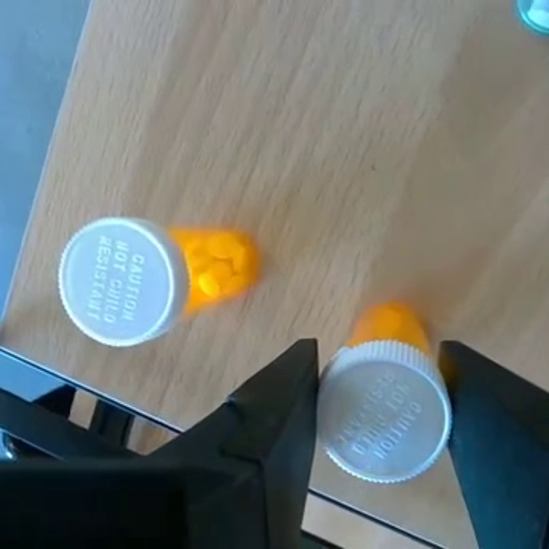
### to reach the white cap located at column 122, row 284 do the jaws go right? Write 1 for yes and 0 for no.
0

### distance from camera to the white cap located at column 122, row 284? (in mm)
The white cap located at column 122, row 284 sits about 101 mm away.

